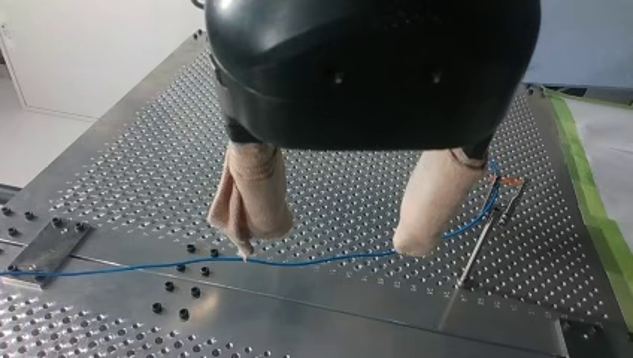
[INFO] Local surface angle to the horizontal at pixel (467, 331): 0°
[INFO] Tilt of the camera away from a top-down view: 52°
